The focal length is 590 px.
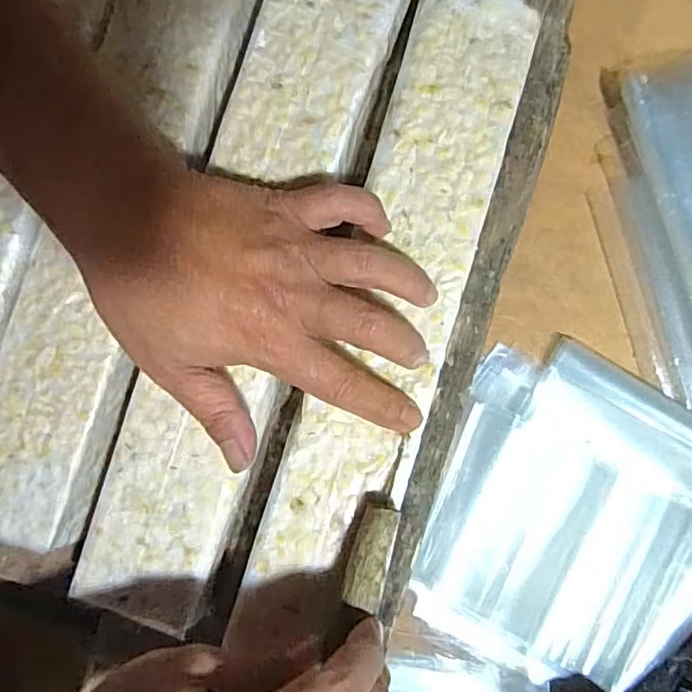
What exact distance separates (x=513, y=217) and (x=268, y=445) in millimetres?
192

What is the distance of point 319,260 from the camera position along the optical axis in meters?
0.266

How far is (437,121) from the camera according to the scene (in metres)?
0.307

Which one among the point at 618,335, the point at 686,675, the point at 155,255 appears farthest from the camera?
the point at 618,335

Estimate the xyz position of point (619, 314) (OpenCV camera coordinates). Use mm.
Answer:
(168, -19, 350)

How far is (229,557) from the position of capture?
336 millimetres

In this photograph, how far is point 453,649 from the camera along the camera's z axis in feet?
1.140

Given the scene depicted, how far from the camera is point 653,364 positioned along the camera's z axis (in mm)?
345

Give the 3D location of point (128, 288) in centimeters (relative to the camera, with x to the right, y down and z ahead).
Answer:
(-8.9, -2.3, 25.5)

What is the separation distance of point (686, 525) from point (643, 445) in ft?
0.163

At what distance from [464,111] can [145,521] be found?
0.267 m

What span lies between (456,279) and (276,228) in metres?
0.094

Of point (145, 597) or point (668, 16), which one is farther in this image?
point (668, 16)

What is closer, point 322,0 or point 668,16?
point 322,0

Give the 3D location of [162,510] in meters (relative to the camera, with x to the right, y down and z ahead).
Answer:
(-0.094, 0.086, 0.311)

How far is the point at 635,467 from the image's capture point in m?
0.329

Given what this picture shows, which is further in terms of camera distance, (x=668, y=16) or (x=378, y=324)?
(x=668, y=16)

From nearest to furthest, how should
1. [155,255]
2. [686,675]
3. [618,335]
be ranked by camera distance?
1. [155,255]
2. [686,675]
3. [618,335]

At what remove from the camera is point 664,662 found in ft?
0.970

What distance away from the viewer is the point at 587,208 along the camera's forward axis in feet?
1.170

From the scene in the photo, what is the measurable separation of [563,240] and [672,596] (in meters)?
0.216

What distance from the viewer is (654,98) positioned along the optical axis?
0.319 meters

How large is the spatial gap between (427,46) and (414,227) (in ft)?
0.304
